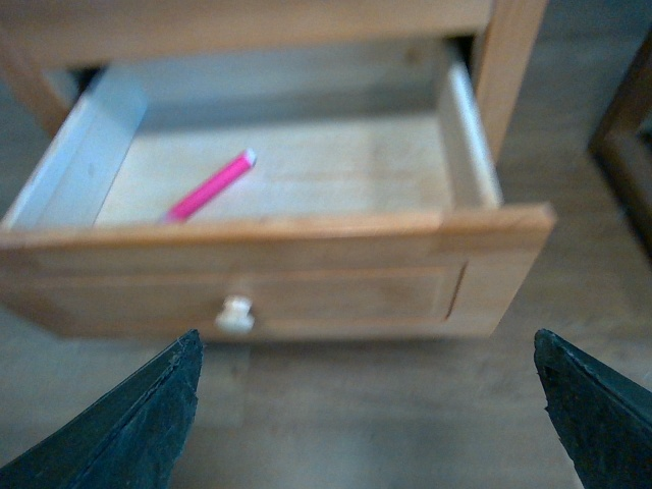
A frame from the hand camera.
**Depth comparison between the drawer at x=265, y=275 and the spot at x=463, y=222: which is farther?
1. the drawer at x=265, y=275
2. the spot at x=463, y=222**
1

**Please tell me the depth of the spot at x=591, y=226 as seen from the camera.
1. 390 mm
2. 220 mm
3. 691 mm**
3

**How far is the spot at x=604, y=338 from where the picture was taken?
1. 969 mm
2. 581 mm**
2

